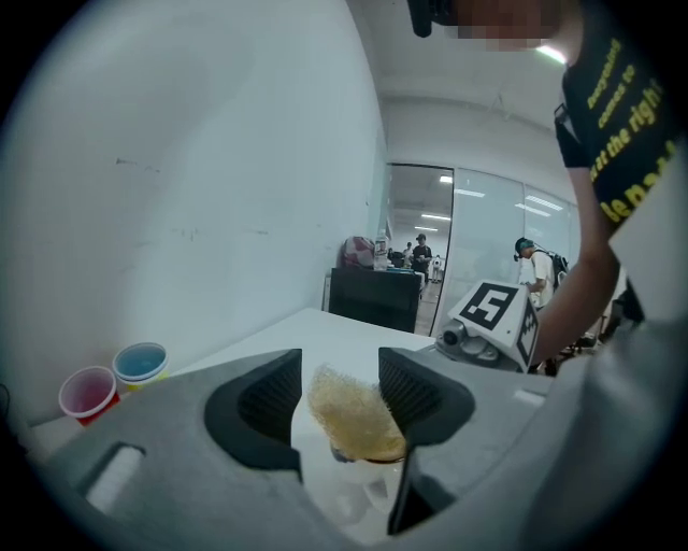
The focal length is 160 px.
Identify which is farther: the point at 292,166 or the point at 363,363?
the point at 292,166

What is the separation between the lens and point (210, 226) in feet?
0.738

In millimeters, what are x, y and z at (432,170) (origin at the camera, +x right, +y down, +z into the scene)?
(1194, -1386, 1807)

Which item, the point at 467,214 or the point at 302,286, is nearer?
the point at 302,286

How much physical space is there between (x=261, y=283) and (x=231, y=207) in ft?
0.618

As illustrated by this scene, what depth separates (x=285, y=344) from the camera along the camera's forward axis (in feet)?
1.113

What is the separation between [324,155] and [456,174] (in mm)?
2119

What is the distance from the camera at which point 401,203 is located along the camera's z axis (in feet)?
8.047

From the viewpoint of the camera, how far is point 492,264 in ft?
5.498

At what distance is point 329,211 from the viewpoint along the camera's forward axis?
2.130 ft

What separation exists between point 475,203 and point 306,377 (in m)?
2.508

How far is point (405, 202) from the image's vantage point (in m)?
2.406

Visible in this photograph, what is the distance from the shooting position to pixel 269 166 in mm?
312

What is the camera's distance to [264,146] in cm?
28.1

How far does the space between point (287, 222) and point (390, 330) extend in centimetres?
44.4

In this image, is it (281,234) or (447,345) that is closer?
(447,345)

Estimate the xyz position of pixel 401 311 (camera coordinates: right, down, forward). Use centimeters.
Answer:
(23.3, 15.4, 62.6)
